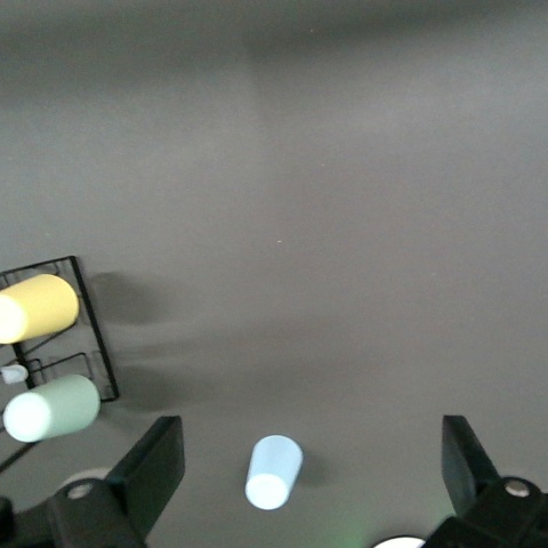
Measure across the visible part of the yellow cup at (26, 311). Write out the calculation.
Physical size ≈ 6.5 cm
Edges: (17, 283), (35, 336)
Size in the image = √((35 − 17)² + (336 − 283)²) = 56 px
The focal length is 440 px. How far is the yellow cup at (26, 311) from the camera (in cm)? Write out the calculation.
Distance = focal length × physical size ÷ size in the image = 440 × 6.5 ÷ 56 = 51.1 cm
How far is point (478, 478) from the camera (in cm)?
11.3
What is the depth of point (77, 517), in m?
0.10
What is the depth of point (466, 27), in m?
0.54
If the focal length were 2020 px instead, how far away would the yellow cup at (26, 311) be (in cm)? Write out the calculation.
Distance = focal length × physical size ÷ size in the image = 2020 × 6.5 ÷ 56 = 234.5 cm
